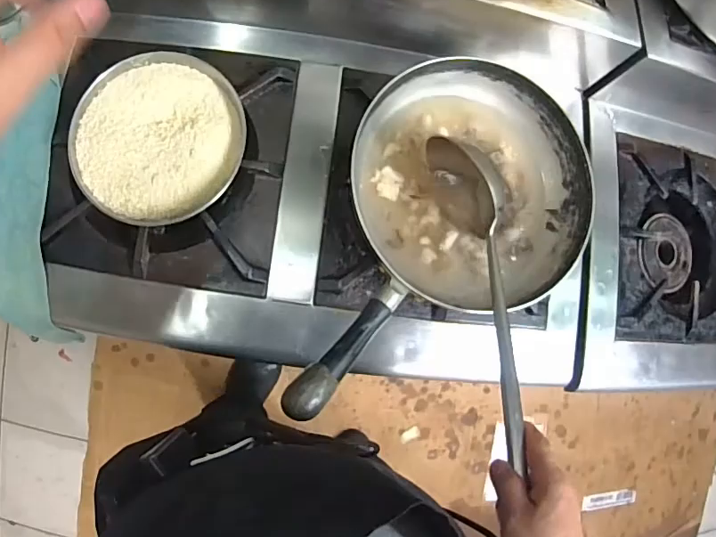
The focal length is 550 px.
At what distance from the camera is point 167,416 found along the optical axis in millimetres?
1221

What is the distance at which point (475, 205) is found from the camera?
619mm

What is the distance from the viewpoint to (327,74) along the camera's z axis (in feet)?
2.165

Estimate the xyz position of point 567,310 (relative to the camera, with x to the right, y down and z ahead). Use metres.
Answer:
(0.278, 0.060, 0.689)

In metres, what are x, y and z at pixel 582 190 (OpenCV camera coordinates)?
(0.267, -0.085, 0.605)

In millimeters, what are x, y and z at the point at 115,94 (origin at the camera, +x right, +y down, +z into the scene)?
(-278, -198, 566)

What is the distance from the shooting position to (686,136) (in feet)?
2.495

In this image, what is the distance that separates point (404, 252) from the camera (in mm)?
620

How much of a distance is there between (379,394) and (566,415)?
0.551 metres

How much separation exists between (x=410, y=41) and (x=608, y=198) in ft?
1.159

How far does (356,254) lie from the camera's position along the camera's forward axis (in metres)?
0.641

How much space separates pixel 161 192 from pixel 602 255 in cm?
57.5

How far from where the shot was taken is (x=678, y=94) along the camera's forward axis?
29.51 inches

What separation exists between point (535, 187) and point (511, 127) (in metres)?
0.079

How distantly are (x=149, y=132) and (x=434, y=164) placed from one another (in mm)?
325

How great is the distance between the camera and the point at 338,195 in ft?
2.108

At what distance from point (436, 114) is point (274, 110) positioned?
0.197 metres

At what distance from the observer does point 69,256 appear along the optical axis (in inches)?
22.73
